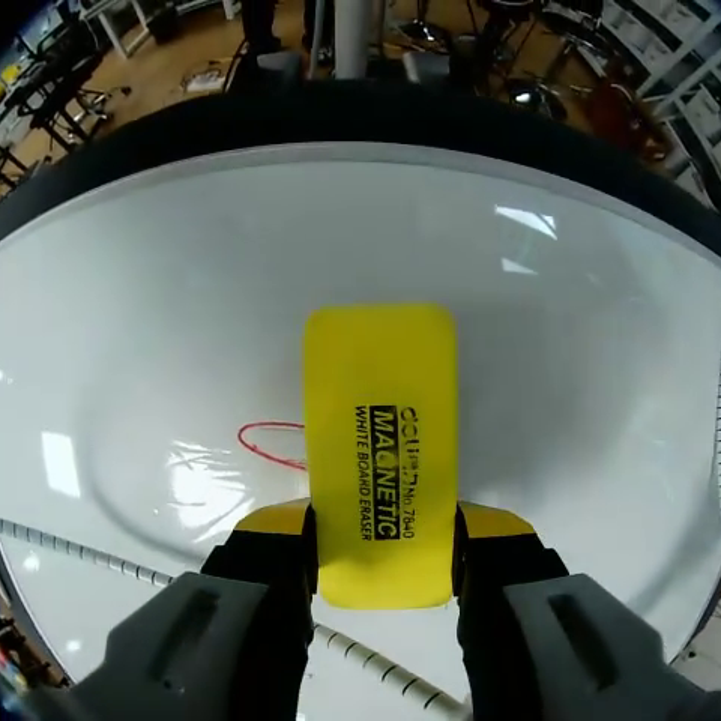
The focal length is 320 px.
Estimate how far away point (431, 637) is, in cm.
12.7
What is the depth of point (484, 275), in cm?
14.3
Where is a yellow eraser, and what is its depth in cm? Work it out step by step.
Location: (379, 361)
Endpoints: (308, 458), (456, 455)
Size in the image = √((456 − 308)² + (458 − 455)²) = 148 px
True size ≈ 4.3 cm
Distance from the camera = focal length × true size ÷ size in the image = 320 × 4.3 ÷ 148 = 9.3 cm
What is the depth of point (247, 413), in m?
0.129
